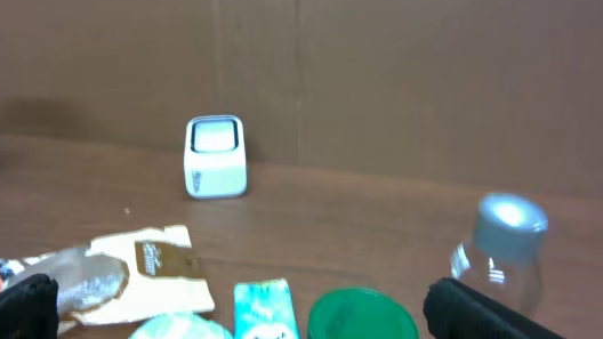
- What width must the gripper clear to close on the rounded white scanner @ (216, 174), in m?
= 0.087
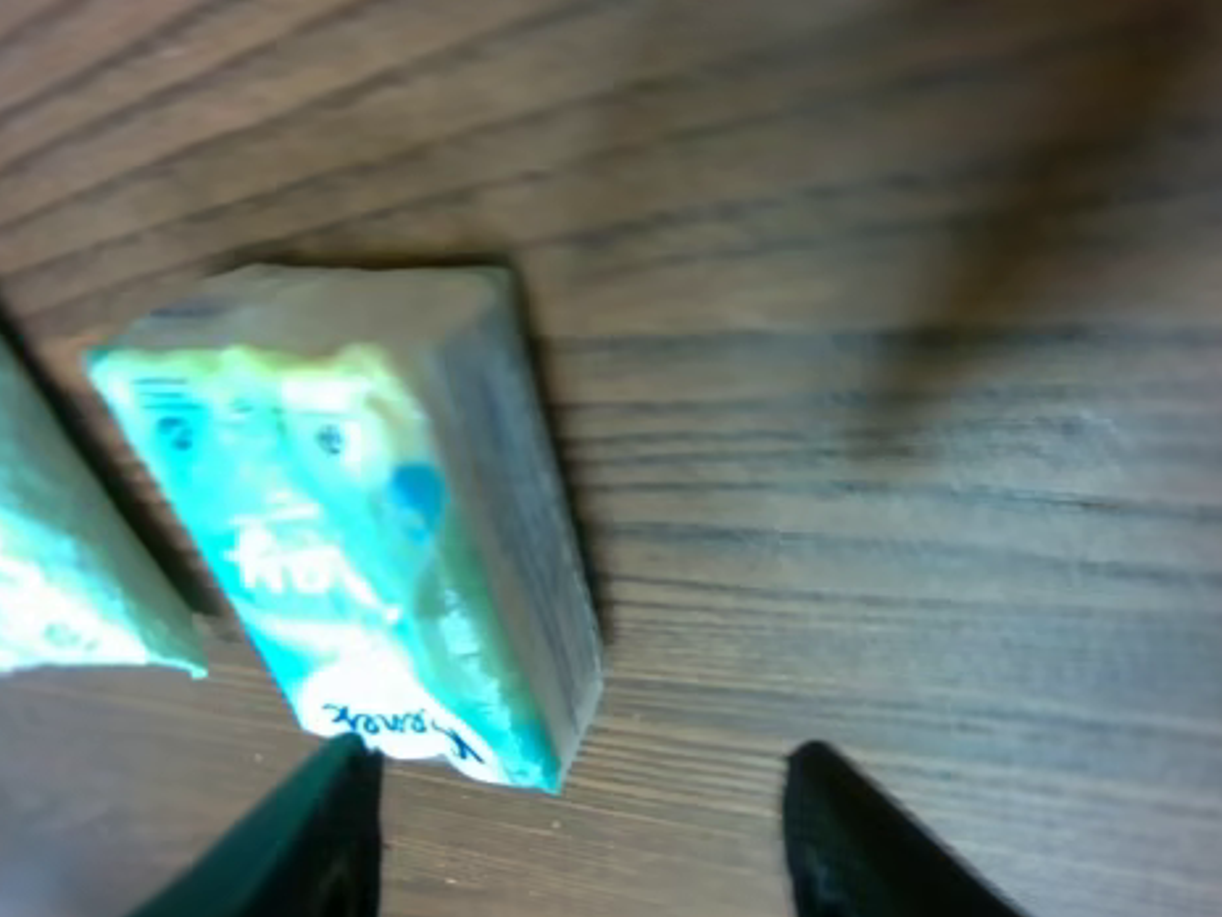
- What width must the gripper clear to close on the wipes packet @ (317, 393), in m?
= 0.048
